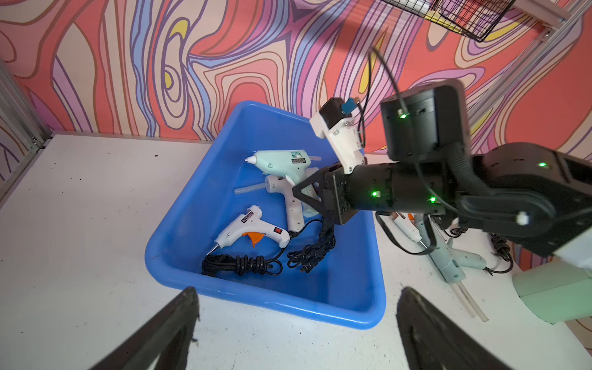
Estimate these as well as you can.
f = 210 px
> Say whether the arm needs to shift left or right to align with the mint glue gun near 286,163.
left
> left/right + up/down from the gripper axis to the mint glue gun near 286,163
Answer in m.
0.017 metres to the left, then 0.045 metres down
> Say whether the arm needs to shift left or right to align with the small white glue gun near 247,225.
left
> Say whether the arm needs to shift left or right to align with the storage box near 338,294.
right
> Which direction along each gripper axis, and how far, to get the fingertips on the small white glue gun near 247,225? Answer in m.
0.095 metres to the left, then 0.160 metres down, then 0.255 metres forward
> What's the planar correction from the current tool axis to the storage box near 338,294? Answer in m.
0.070 metres to the right, then 0.234 metres down
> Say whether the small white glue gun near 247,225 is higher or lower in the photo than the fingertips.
higher
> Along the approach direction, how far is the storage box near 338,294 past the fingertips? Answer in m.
0.172 metres
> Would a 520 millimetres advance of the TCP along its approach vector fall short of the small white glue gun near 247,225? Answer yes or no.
no
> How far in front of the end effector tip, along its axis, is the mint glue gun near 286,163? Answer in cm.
26.2 centimetres
